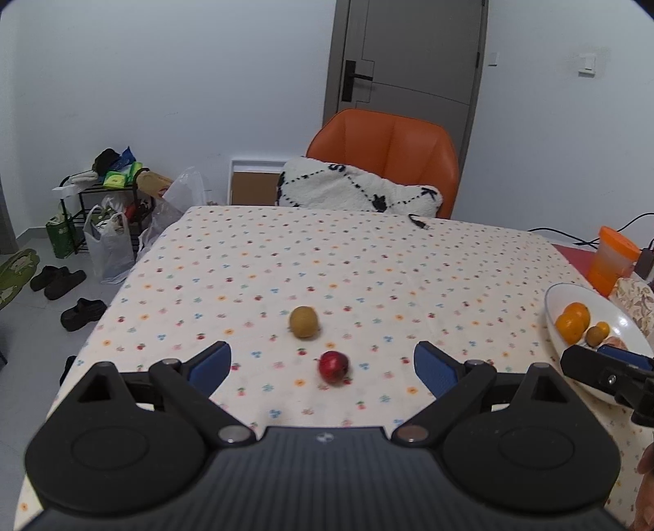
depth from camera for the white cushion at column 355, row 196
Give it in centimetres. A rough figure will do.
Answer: The white cushion at column 355, row 196 sits about 81 cm away.
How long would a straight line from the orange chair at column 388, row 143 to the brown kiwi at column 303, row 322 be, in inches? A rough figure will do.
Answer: About 32 in.
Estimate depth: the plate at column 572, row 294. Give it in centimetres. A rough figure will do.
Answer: The camera is 30 cm from the plate at column 572, row 294.
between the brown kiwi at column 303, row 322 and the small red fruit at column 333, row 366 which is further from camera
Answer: It would be the brown kiwi.
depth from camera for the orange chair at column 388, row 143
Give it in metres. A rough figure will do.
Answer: Depth: 0.89 m.
